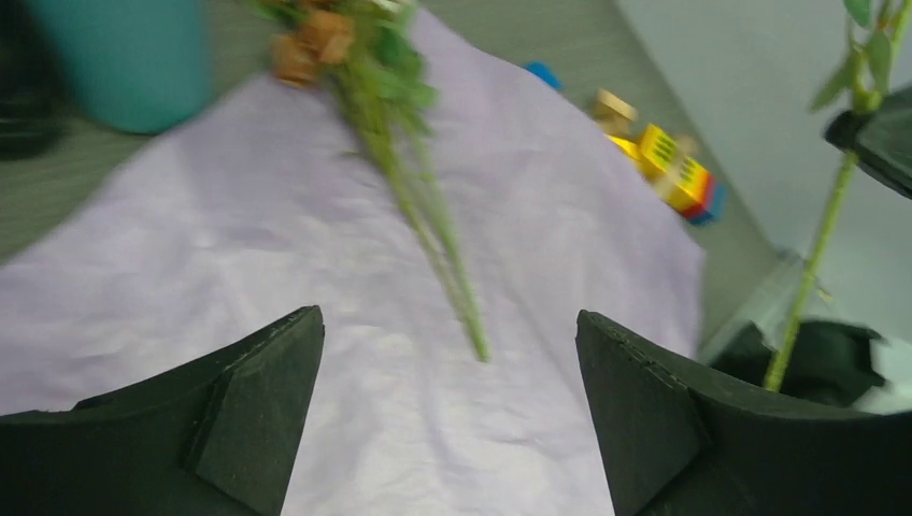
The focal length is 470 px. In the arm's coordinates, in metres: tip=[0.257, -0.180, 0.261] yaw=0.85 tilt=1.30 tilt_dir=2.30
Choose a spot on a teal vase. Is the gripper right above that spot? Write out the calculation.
Teal vase: pixel (131, 43)
Where the gripper would land: (326, 399)
Gap right in the picture ≈ -0.157 m
Gap up in the picture ≈ 0.196 m
Picture right, in the arm's axes = (cos(yaw), sin(yaw)) = (cos(0.85), sin(0.85)) = (0.660, 0.751)
Picture up, in the arm's axes = (-sin(yaw), cos(yaw)) = (-0.751, 0.660)
Move = gap right × picture right + gap up × picture up = -0.157 × (0.660, 0.751) + 0.196 × (-0.751, 0.660) = (-0.251, 0.011) m
Goal = tip + move = (0.257, -0.180) + (-0.251, 0.011) = (0.006, -0.169) m
Distance to move = √((-0.251)² + 0.011²) = 0.251 m
Lined up (within 0.02 m)? 0.251 ≥ 0.02, so no
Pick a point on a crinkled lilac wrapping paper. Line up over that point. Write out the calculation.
Crinkled lilac wrapping paper: pixel (242, 226)
Where the gripper would land: (326, 399)
Gap right in the picture ≈ -0.080 m
Gap up in the picture ≈ 0.123 m
Picture right, in the arm's axes = (cos(yaw), sin(yaw)) = (cos(0.85), sin(0.85)) = (0.660, 0.751)
Picture up, in the arm's axes = (-sin(yaw), cos(yaw)) = (-0.751, 0.660)
Move = gap right × picture right + gap up × picture up = -0.080 × (0.660, 0.751) + 0.123 × (-0.751, 0.660) = (-0.145, 0.021) m
Goal = tip + move = (0.257, -0.180) + (-0.145, 0.021) = (0.112, -0.159) m
Distance to move = √((-0.145)² + 0.021²) = 0.147 m
Lined up already (within 0.02 m)? 0.147 ≥ 0.02, so no
